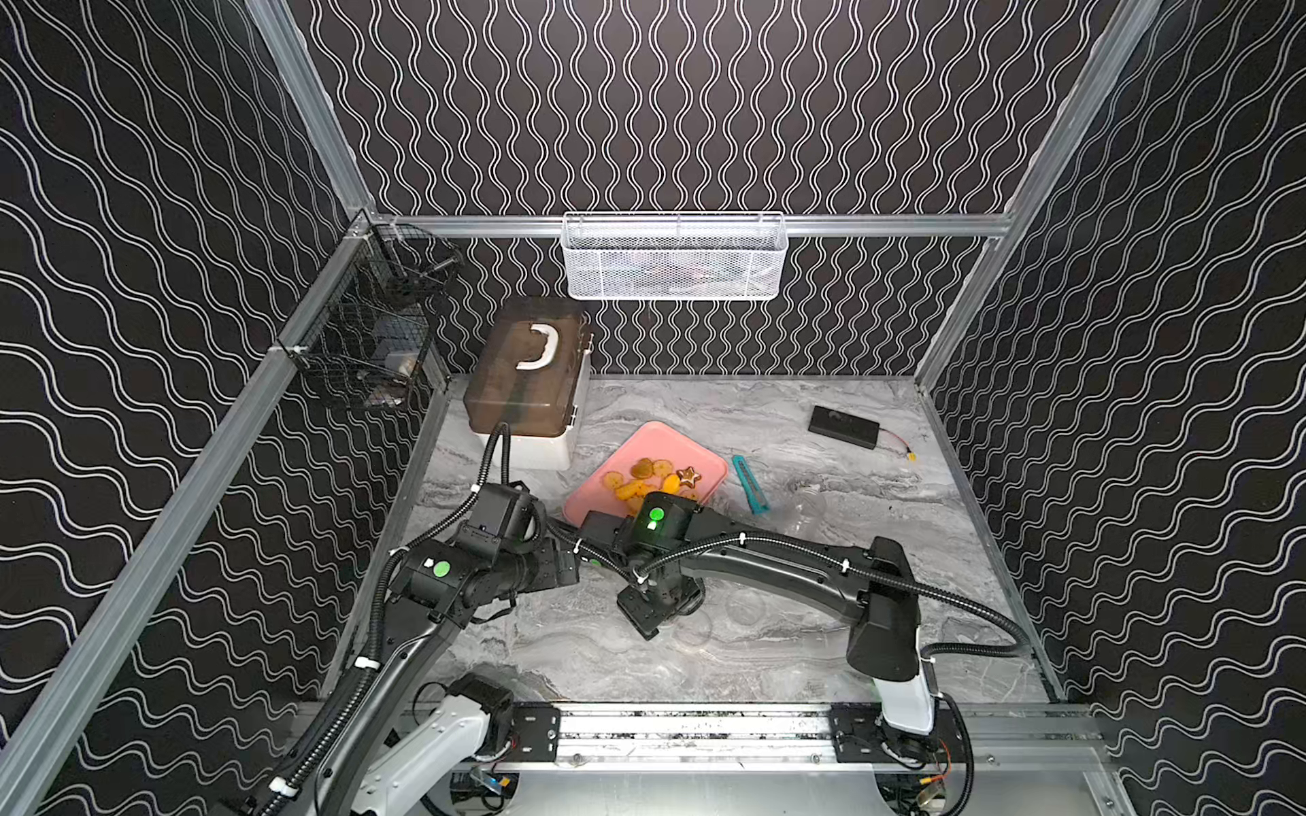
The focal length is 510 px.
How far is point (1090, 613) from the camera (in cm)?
77.2
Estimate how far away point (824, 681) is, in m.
0.811
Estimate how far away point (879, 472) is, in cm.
106.1
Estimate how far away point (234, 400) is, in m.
0.654
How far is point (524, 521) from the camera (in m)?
0.583
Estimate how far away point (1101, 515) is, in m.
0.749
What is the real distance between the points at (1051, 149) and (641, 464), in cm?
89.2
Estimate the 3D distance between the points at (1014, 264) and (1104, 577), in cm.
57.1
